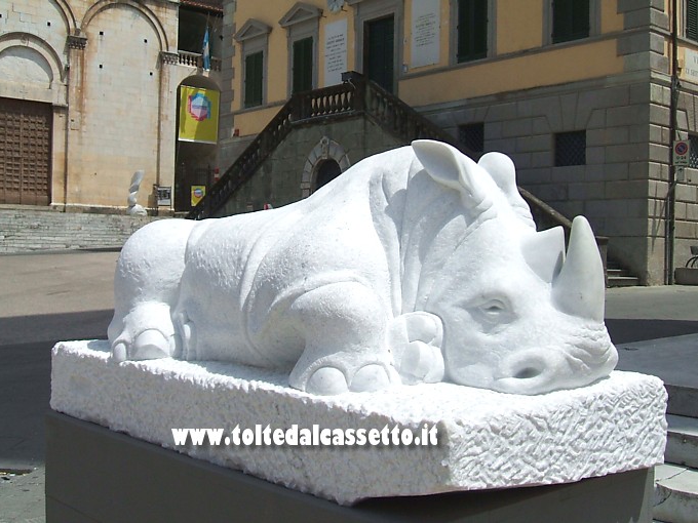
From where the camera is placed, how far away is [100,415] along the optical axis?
2.79 metres

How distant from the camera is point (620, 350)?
224 inches

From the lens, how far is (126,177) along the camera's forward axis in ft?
95.6

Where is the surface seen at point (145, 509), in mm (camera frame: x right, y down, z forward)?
(-659, 802, 2515)

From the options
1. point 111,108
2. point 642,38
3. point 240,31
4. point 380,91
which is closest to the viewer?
point 642,38

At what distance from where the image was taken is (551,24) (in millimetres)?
14737

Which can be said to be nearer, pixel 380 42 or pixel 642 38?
pixel 642 38

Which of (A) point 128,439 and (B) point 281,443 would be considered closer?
(B) point 281,443

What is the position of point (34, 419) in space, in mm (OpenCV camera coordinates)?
(-2088, 1053, 5171)

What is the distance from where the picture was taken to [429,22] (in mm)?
16911

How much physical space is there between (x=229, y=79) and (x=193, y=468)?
2185cm

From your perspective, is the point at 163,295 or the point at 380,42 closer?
the point at 163,295

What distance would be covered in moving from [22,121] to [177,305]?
2719cm

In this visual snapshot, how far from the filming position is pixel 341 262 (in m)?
2.09

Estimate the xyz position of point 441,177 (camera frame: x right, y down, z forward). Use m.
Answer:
(0.26, -0.23, 2.13)

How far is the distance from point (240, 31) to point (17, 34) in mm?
9405

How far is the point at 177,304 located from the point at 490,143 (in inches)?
538

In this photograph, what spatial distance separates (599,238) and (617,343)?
6062mm

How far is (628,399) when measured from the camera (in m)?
2.16

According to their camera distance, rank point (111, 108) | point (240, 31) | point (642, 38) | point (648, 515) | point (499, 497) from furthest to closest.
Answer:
1. point (111, 108)
2. point (240, 31)
3. point (642, 38)
4. point (648, 515)
5. point (499, 497)

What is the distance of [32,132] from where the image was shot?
2731 cm

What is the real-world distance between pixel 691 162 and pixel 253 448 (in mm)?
14116

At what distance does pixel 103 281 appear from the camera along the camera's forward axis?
13.9m
